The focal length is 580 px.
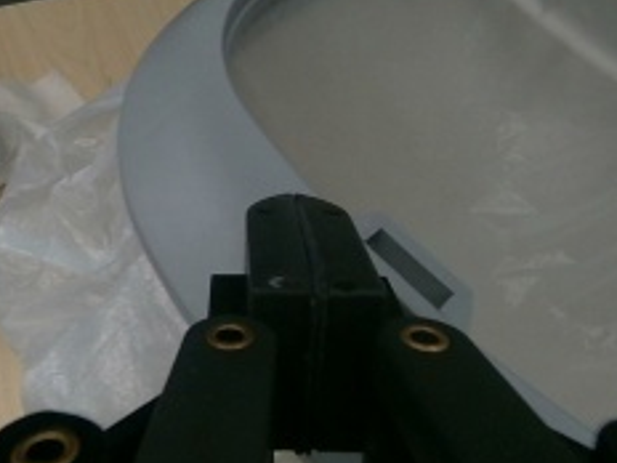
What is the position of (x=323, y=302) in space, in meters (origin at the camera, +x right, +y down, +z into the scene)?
(0.002, 0.009, 0.074)

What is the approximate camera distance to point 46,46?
444 mm

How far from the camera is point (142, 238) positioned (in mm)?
117

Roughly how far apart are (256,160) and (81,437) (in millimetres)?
79

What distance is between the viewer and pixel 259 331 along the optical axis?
70 millimetres

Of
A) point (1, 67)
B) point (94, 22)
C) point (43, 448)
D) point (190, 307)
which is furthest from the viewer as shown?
point (94, 22)

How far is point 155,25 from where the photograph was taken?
47.6 centimetres

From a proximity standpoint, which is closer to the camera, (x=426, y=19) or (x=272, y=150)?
(x=272, y=150)

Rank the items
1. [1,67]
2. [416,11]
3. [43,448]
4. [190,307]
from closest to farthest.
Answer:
[43,448] → [190,307] → [416,11] → [1,67]

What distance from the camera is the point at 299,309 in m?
0.075

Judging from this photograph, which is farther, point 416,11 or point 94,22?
point 94,22

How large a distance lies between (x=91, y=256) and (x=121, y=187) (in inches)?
0.71

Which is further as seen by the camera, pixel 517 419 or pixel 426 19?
pixel 426 19

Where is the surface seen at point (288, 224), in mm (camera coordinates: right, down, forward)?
(-3, -1, 90)

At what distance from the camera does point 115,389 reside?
10.9cm

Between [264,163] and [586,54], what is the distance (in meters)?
0.138

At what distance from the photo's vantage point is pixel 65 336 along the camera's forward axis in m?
0.113

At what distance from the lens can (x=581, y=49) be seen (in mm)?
204

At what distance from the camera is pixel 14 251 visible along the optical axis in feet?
0.453

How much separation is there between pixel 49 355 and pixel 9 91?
35.1 cm

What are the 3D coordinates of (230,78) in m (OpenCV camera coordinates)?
(-0.019, -0.037, 0.136)

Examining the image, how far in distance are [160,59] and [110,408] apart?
0.272 ft
